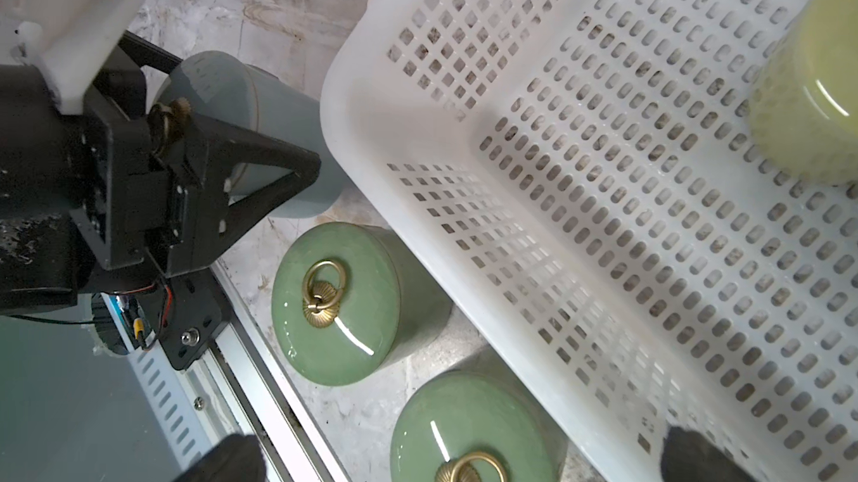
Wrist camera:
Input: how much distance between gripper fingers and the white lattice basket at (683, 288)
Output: 19.5 cm.
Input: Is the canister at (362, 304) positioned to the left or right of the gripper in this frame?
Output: Left.
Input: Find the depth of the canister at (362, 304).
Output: 20.9 cm.
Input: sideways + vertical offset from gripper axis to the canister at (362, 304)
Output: Left: 5.2 cm, down: 4.3 cm.
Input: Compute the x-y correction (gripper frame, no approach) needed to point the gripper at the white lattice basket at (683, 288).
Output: Right: 12.4 cm, down: 5.8 cm.
